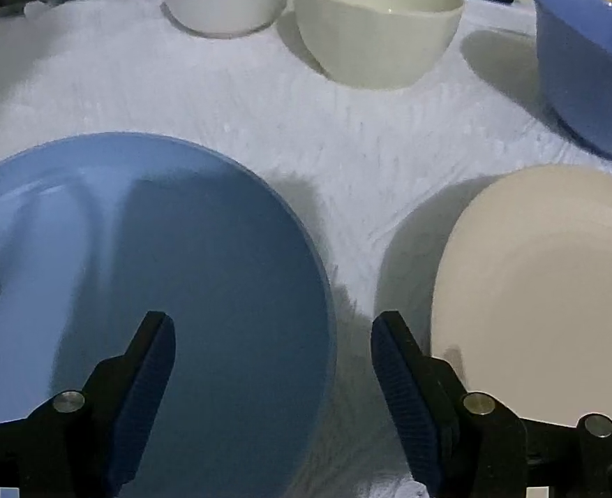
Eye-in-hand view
> Is point 420,75 nearer the camera than point 352,158, or is it the reverse?
It looks like point 352,158 is nearer.
> How far away does point 22,74 sit from the point where this was shot?
It's about 269 mm away.
> Give the pixel coordinates of a blue plate.
137,294
> Locate the cream plate and estimate the distance from the camera (mm).
591,343, 161 mm
